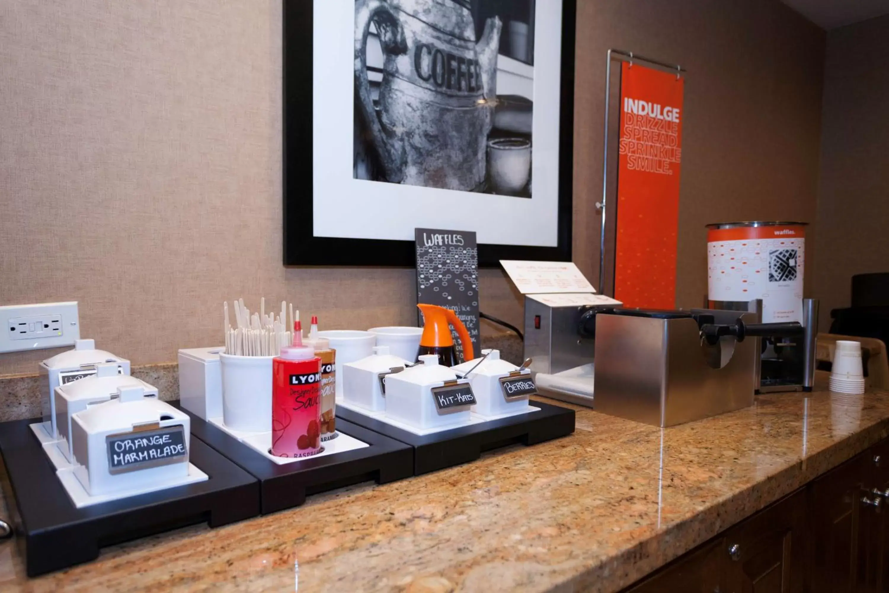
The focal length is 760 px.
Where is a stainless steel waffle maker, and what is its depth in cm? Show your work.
Pixel: (679, 362)
Edges: (596, 372), (804, 335)
Apparent span = sqrt((804 - 596)^2 + (372 - 335)^2) = 211 px
Physical span ≈ 40.1 cm
Distance = focal length * physical span / apparent span = 760 * 40.1 / 211 = 144.4 cm
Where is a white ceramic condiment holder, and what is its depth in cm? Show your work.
Pixel: (116, 426)
Edges: (61, 470), (189, 420)
Apparent span = sqrt((189 - 61)^2 + (470 - 420)^2) = 137 px
Physical span ≈ 16.8 cm
Distance = focal length * physical span / apparent span = 760 * 16.8 / 137 = 93.2 cm
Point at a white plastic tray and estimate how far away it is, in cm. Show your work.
Pixel: (435, 429)
Edges: (337, 404), (538, 410)
Apparent span = sqrt((538 - 337)^2 + (410 - 404)^2) = 201 px
Physical span ≈ 33.4 cm
Distance = focal length * physical span / apparent span = 760 * 33.4 / 201 = 126.3 cm
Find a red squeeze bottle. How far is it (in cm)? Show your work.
Pixel: (297, 401)
Edges: (295, 456), (297, 321)
Apparent span = sqrt((297 - 295)^2 + (456 - 321)^2) = 135 px
Physical span ≈ 18.7 cm
Distance = focal length * physical span / apparent span = 760 * 18.7 / 135 = 105.3 cm
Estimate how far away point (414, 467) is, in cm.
111.3
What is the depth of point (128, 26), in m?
1.325
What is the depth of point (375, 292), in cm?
168.6
